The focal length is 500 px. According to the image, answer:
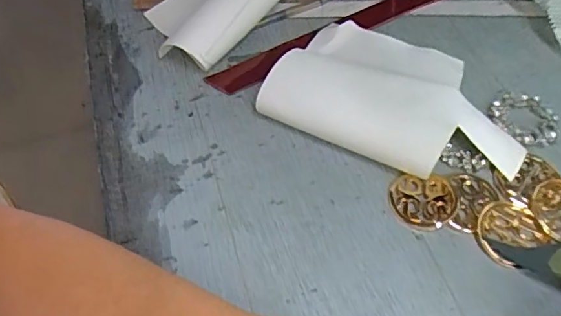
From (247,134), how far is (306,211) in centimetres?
8.2

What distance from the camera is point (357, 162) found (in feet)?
1.273

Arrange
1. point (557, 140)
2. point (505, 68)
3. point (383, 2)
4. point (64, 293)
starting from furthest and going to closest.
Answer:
point (383, 2)
point (505, 68)
point (557, 140)
point (64, 293)

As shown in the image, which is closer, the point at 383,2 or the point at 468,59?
the point at 468,59

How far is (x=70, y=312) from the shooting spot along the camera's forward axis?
0.269 meters

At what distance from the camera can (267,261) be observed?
34.1 centimetres

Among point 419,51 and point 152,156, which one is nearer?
point 152,156

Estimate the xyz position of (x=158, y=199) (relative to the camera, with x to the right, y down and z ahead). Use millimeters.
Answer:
(-92, 31, 371)

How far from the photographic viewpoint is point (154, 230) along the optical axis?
14.11 inches

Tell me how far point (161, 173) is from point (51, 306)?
13.8 centimetres

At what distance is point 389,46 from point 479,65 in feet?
0.260

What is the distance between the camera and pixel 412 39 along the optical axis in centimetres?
45.8

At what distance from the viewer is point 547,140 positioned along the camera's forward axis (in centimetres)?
38.8

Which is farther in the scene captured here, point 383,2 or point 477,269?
point 383,2

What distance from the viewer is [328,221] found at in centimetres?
35.9

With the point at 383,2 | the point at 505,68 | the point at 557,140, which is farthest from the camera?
the point at 383,2

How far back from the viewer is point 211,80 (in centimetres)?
44.1

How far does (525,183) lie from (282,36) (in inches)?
9.45

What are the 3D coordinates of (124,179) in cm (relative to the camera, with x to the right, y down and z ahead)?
(-12.2, 1.7, 38.1)

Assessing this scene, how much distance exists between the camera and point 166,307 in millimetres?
270

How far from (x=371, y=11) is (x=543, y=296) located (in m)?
0.291

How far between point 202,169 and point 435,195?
0.173 m

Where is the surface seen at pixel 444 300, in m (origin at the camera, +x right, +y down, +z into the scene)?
(0.104, 0.089, 0.327)
